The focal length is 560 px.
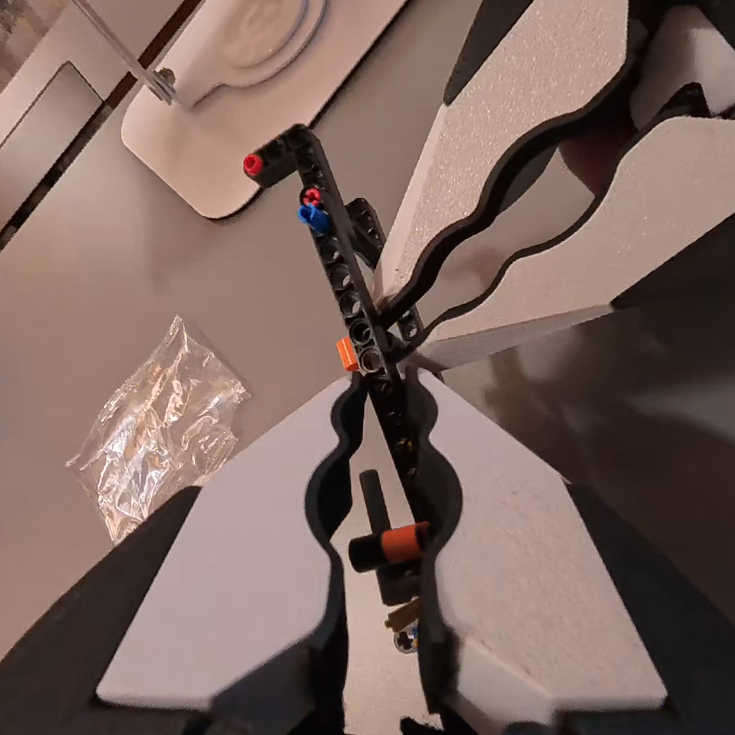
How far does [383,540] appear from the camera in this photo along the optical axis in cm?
13.0

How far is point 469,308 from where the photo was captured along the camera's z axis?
0.479 feet

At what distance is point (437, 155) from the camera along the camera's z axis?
144mm

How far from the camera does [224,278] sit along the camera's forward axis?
32.8 cm

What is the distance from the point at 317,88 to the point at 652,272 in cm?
26.7

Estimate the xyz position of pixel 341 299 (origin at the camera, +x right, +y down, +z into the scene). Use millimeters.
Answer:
(-7, -17, 153)

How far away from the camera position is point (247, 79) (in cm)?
36.7

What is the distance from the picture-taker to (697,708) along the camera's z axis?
0.057m

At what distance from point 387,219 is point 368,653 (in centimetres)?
19.9

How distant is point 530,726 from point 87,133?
0.518 m

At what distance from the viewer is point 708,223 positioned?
12.4 centimetres

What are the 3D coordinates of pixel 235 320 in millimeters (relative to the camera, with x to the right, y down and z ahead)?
(-72, -23, 312)

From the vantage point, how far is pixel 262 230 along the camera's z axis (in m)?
0.326

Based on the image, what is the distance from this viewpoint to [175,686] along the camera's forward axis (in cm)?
6.1

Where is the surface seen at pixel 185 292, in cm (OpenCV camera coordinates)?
(-10.6, -4.1, 33.9)

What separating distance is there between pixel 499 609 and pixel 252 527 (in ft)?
0.127
